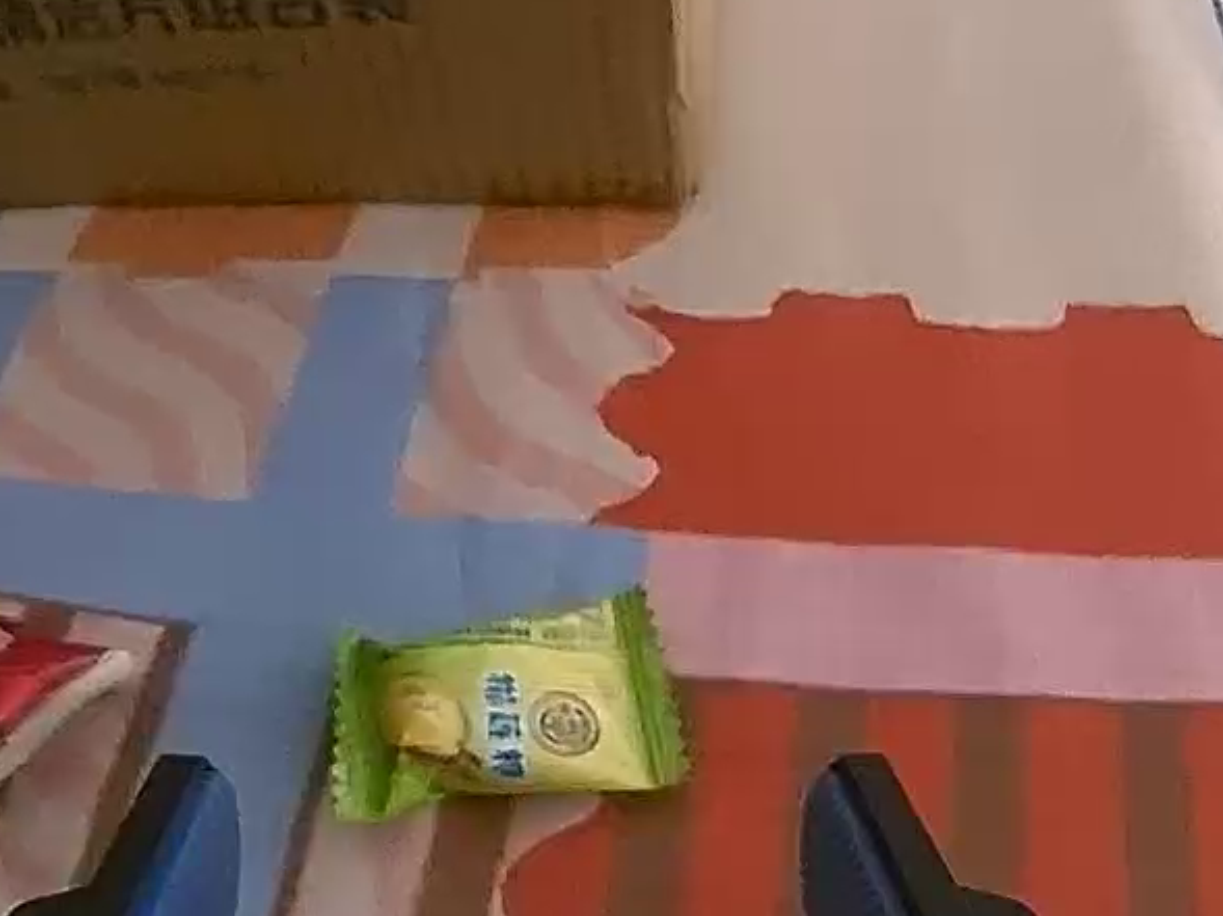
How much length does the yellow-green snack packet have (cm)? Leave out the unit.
4.5
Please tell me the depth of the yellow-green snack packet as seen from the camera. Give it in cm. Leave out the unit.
16.3
